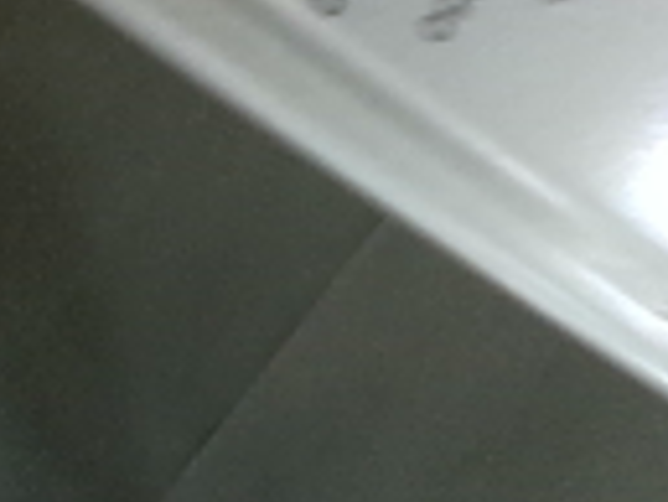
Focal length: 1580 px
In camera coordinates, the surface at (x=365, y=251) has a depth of 18.9 inches.
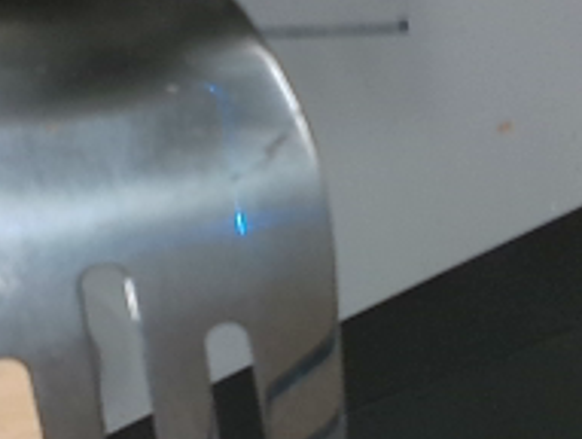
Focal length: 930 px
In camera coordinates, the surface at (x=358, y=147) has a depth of 8.6 inches.
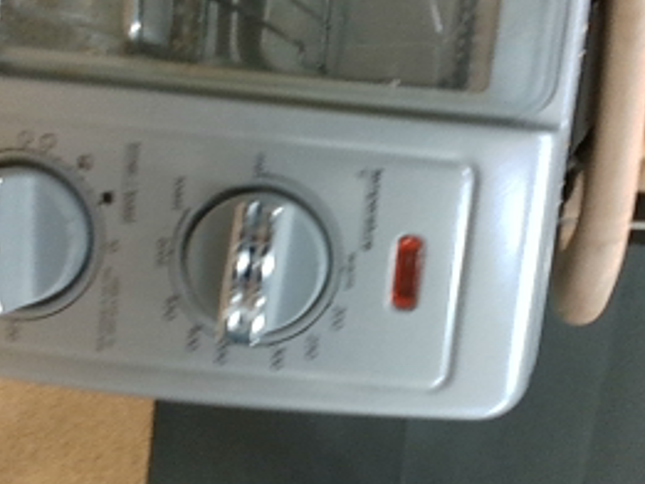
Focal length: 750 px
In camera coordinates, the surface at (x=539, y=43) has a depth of 7.6 inches.
